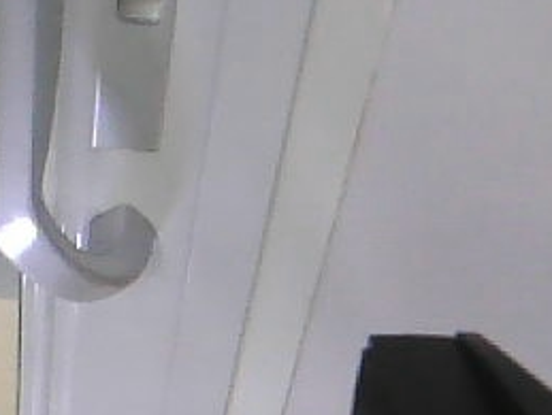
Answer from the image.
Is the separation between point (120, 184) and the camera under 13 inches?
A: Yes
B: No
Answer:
B: No
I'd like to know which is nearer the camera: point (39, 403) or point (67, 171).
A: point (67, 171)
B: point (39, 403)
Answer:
A: point (67, 171)
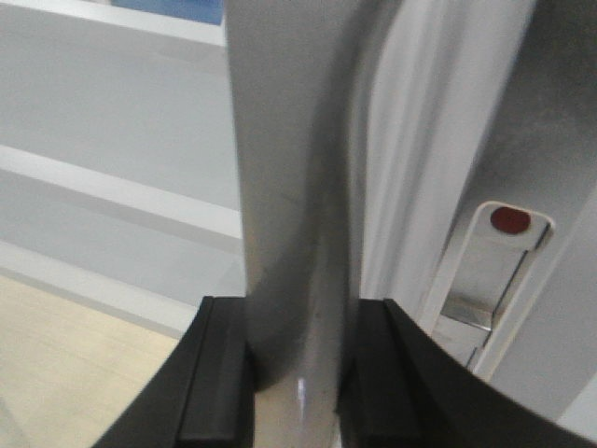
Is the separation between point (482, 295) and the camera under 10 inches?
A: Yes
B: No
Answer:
A: Yes
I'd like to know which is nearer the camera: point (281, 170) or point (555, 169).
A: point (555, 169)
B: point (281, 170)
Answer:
B: point (281, 170)
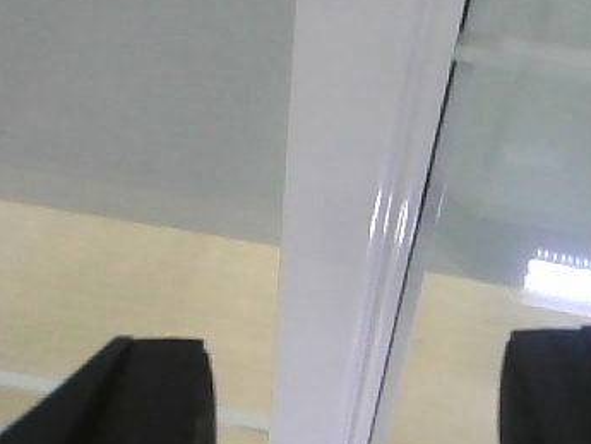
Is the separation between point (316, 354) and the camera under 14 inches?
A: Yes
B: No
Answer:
B: No
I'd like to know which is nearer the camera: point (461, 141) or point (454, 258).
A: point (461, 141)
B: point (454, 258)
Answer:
A: point (461, 141)
